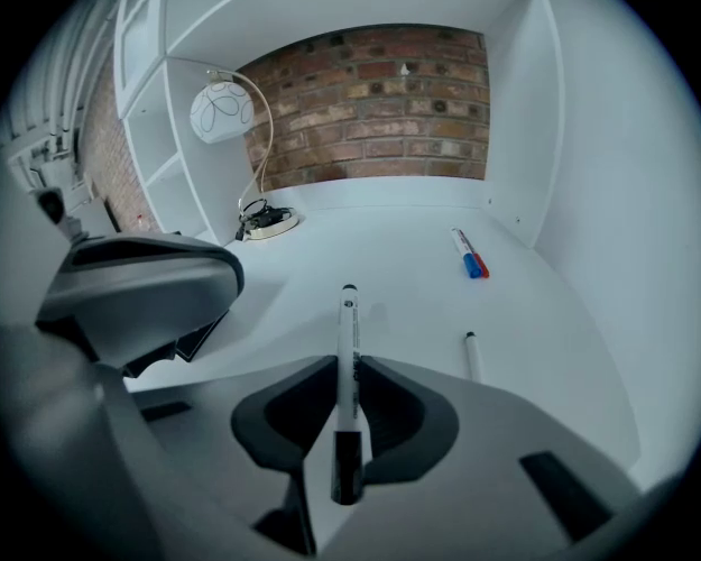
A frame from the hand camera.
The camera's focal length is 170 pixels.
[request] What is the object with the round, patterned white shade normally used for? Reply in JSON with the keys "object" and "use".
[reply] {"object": "lamp", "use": "giving light"}
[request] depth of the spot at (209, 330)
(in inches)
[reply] 6.6 inches
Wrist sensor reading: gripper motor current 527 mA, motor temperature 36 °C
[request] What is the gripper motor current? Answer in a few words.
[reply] 527 mA
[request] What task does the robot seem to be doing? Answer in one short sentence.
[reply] The robot seems to be picking up markers from a white surface.
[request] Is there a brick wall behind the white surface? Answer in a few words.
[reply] Yes, there is.
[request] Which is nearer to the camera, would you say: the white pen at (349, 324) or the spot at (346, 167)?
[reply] the white pen at (349, 324)
